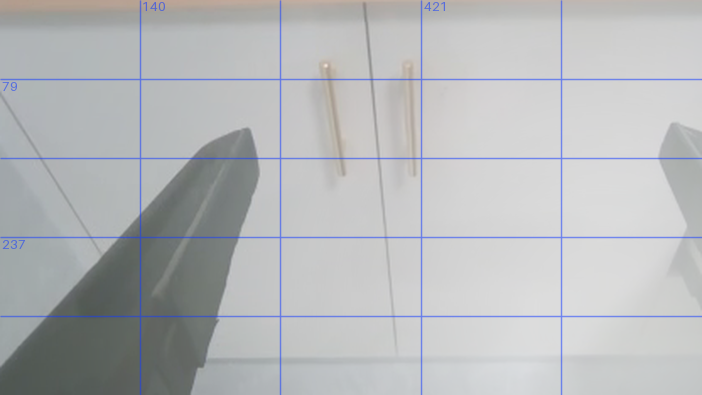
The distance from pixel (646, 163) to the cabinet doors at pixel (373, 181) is 29.1 centimetres.
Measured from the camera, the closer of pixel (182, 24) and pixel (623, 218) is pixel (182, 24).
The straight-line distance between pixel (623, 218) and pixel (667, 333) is 28.3 centimetres.
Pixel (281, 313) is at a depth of 79.3 centimetres.
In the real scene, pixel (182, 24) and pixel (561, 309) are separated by 59.6 centimetres, point to point.
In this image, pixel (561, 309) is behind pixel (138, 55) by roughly 24.8 centimetres.
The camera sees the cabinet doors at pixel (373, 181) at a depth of 59.6 centimetres.
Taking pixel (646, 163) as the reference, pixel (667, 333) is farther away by 22.5 centimetres.
